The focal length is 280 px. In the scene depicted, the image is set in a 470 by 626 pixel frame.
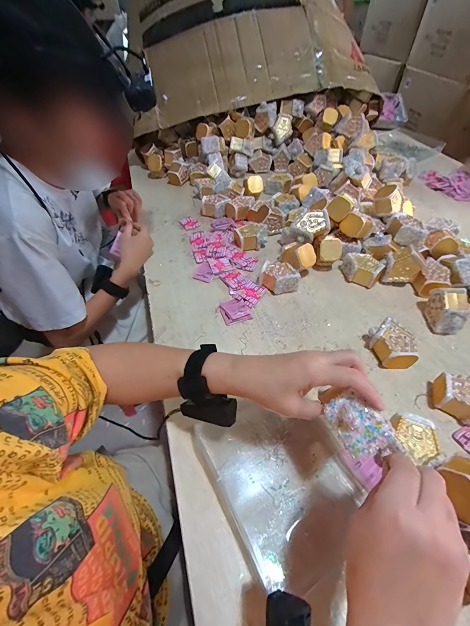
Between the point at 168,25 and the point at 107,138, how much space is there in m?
0.432

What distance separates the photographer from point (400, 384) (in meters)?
0.467

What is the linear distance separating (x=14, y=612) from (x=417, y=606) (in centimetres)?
25.1

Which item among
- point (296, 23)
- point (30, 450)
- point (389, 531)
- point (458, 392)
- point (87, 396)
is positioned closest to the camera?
point (389, 531)

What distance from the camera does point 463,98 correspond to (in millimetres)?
1539

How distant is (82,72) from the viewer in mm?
592

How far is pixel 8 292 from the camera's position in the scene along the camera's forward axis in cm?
54.3

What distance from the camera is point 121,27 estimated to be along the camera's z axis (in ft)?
5.482

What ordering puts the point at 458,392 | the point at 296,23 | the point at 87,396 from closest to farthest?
the point at 87,396 < the point at 458,392 < the point at 296,23

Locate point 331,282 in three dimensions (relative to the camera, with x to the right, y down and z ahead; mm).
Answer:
(218, -68, 627)

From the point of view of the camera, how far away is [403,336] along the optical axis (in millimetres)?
478

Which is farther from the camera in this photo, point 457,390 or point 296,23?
point 296,23

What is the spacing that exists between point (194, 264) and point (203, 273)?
4.7 centimetres

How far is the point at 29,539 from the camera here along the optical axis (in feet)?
0.641

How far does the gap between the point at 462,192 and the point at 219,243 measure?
78.2 centimetres

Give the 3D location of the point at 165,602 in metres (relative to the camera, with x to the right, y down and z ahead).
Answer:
(-0.087, 0.366, 0.350)

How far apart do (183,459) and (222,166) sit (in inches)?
33.82

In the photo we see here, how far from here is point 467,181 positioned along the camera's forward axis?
0.873 metres

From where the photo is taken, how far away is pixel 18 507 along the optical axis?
212 mm

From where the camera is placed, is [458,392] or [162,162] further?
[162,162]

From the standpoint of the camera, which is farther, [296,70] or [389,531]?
[296,70]

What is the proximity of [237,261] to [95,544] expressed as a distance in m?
0.553

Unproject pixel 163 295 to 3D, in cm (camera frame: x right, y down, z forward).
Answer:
(-15.8, -4.0, 61.7)
